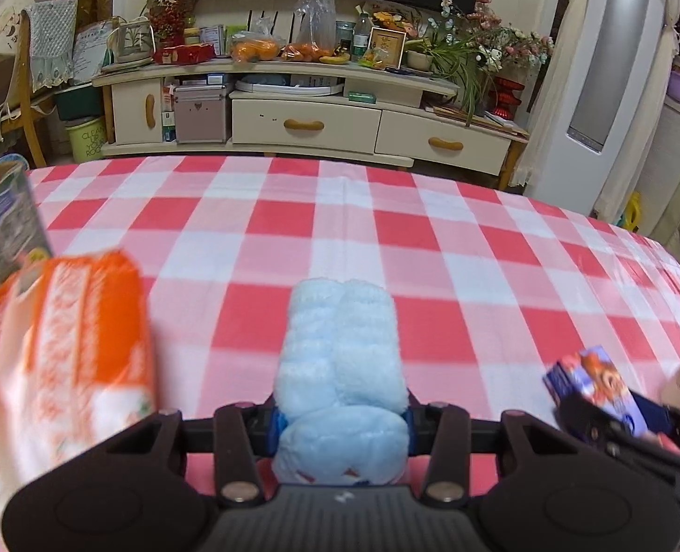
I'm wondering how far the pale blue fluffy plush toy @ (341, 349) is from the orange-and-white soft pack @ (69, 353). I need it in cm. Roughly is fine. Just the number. 10
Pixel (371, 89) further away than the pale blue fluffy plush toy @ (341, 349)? Yes.
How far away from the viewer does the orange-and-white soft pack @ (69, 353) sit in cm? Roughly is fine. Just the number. 9
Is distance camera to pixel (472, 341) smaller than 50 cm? Yes.
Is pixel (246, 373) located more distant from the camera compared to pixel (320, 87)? No.
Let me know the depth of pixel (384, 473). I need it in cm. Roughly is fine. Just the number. 9
